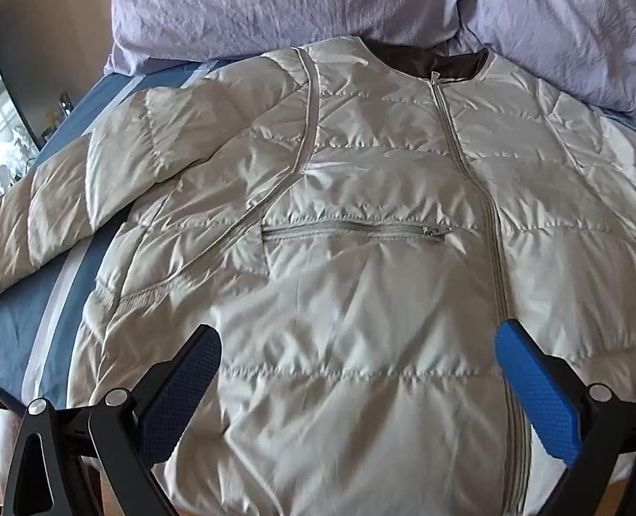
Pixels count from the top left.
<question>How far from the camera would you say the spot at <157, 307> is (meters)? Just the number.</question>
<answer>0.202</answer>
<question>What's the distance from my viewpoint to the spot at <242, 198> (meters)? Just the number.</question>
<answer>0.250</answer>
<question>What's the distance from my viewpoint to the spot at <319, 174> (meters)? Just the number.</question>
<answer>0.246</answer>
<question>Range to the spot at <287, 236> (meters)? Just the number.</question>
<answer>0.217</answer>
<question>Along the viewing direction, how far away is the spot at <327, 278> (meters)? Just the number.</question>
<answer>0.193</answer>
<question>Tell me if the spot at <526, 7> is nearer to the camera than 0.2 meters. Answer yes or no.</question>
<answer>No</answer>
